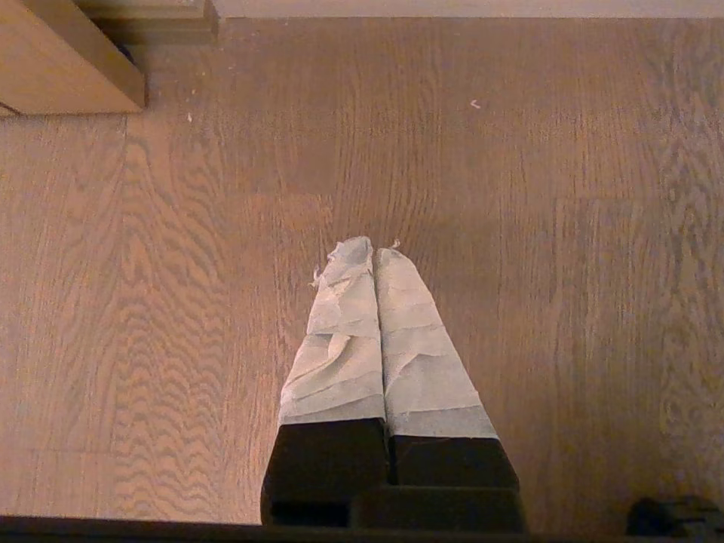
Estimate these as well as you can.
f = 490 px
(1) What's the distance to pixel <44, 316> from the camera position?
A: 150 cm
B: 38 cm
C: 95 cm
D: 60 cm
Solution: D
(2) What's the distance to pixel <340, 59> from the camera position?
A: 63 cm
B: 14 cm
C: 30 cm
Solution: A
(3) What's the distance to pixel <619, 354> from the camera position?
A: 113 cm
B: 63 cm
Solution: B
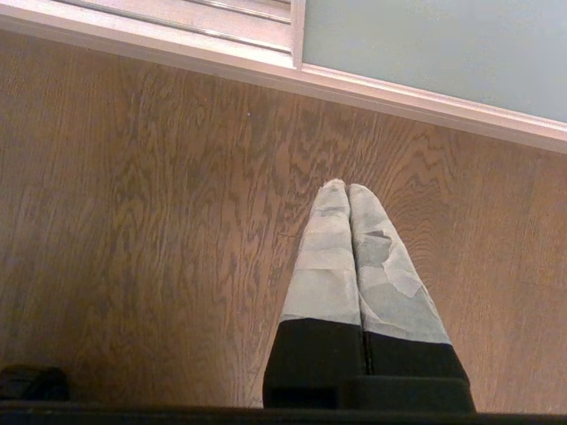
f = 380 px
(4) What's the distance to pixel <220, 58> from the camera position?
A: 55 cm
B: 185 cm
C: 101 cm
Solution: A
(5) What's the distance to the sliding wardrobe door seen at <491, 58> from the camera position?
A: 66 cm
B: 111 cm
C: 39 cm
Solution: C
(6) What's the distance to pixel <109, 127> from the camera position?
A: 31 cm
B: 15 cm
C: 62 cm
D: 7 cm
Solution: C
